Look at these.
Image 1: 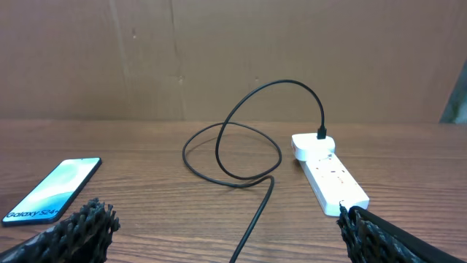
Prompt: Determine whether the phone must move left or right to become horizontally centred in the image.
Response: right

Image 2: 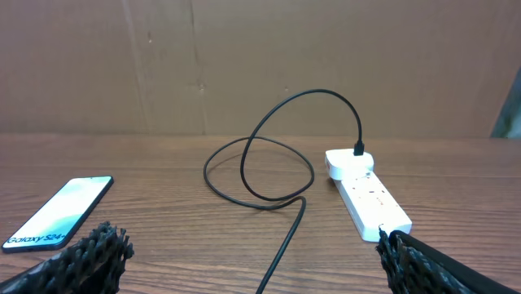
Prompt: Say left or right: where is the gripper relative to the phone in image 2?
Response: right

